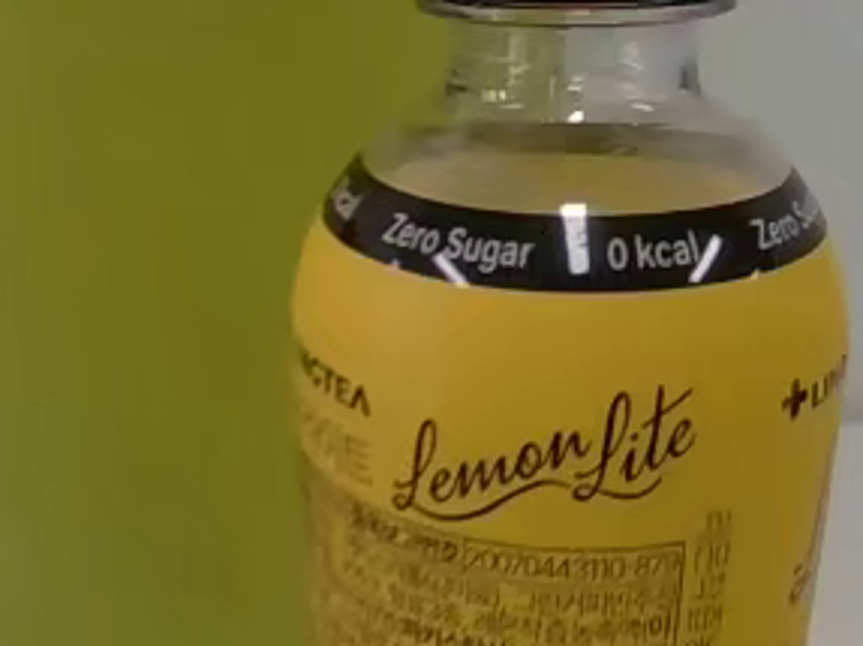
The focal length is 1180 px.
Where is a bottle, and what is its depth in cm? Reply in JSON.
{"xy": [569, 398], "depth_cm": 10.9}
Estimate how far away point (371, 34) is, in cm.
20.6
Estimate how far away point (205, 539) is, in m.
0.24
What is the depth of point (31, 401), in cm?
22.9
